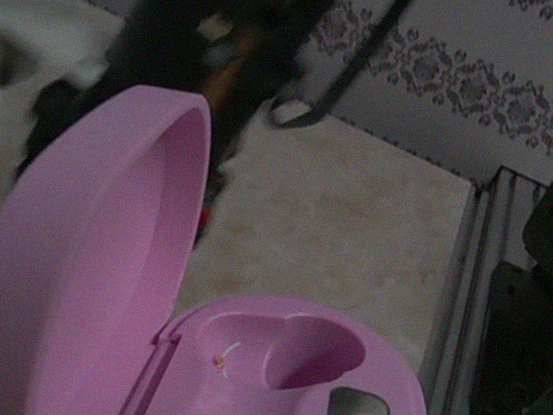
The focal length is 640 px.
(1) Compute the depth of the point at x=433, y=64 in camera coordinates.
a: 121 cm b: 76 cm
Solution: b: 76 cm
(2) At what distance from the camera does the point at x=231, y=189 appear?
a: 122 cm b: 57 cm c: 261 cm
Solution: b: 57 cm
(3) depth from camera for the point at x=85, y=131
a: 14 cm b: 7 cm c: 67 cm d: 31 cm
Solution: b: 7 cm
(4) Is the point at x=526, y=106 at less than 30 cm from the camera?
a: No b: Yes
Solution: a: No
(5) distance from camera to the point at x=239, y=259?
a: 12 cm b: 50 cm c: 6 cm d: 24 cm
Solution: b: 50 cm
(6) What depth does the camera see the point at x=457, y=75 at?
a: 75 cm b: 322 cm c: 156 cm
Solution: a: 75 cm
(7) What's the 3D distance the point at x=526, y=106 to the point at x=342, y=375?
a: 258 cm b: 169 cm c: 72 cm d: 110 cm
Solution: c: 72 cm
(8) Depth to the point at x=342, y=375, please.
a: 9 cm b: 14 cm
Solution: a: 9 cm
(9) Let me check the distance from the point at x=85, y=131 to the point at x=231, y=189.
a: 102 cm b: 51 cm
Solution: b: 51 cm
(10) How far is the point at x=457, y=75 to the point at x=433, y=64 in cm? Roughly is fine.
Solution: 3 cm.
